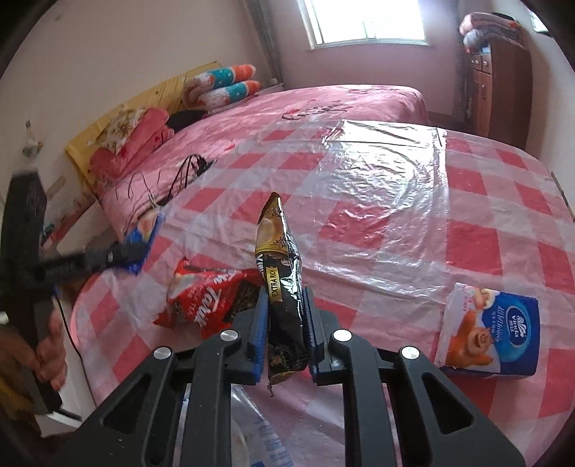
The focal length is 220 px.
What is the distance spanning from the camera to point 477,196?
17.5 cm

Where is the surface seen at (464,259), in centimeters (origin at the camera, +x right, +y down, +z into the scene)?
(14.0, 1.8, 13.6)

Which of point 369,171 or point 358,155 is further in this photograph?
point 358,155

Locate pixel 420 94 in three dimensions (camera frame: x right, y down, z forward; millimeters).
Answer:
(897, -982, 1081)

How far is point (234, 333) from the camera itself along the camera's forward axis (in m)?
0.076

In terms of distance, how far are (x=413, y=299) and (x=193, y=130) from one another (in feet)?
5.480

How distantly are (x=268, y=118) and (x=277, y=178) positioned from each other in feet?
2.674

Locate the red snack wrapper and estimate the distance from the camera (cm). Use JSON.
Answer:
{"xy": [205, 295], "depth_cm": 14.5}

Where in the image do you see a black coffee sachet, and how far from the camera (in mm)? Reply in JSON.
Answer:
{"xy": [282, 273], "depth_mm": 112}

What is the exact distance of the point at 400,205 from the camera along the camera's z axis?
19.8 centimetres

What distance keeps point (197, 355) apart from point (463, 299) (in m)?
0.136

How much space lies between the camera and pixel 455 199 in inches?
7.16

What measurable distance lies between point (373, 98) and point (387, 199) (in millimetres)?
974

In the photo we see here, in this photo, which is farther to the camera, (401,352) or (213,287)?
(213,287)

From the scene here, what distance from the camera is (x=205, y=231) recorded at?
250 mm

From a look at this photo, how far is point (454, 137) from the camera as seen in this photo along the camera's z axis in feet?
0.897

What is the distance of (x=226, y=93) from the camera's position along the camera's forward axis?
65.83 inches

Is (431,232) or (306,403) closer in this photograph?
(306,403)

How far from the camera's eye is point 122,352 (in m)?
0.151
